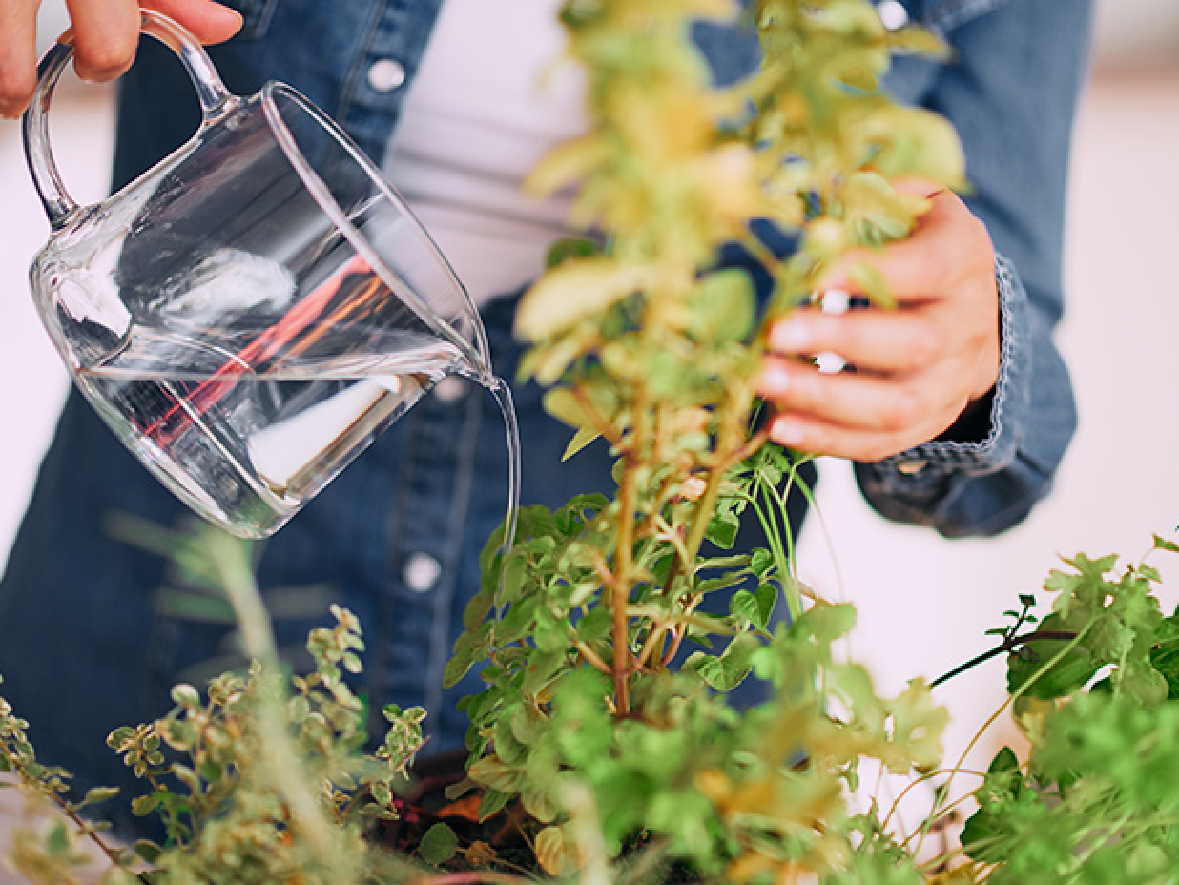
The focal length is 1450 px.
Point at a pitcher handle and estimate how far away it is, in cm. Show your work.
Location: (48, 84)
Opposite edges: (27, 161), (199, 42)
Size in pixels = √((199 - 27)² + (161 - 42)²) = 209 px
Real size ≈ 5.4 cm
Depth = focal length × real size / size in pixels = 1450 × 5.4 / 209 = 37.5 cm
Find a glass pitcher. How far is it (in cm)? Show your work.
Location: (245, 300)
Opposite edges: (50, 52), (363, 449)
Size in pixels = √((363 - 50)² + (449 - 52)²) = 506 px
Real size ≈ 12.1 cm
Depth = focal length × real size / size in pixels = 1450 × 12.1 / 506 = 34.7 cm
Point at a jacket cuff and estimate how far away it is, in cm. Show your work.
Location: (1002, 414)
Opposite edges: (916, 498), (1027, 296)
Size in pixels = √((1027 - 916)² + (498 - 296)²) = 230 px
Real size ≈ 7.7 cm
Depth = focal length × real size / size in pixels = 1450 × 7.7 / 230 = 48.5 cm
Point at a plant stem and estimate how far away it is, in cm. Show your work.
Location: (1004, 649)
Opposite edges: (930, 683), (1069, 630)
Size in pixels = √((1069 - 930)² + (683 - 630)²) = 149 px
Real size ≈ 3.3 cm
Depth = focal length × real size / size in pixels = 1450 × 3.3 / 149 = 32.1 cm
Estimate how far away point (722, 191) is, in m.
0.202
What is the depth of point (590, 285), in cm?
21.0
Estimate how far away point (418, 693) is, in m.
0.650
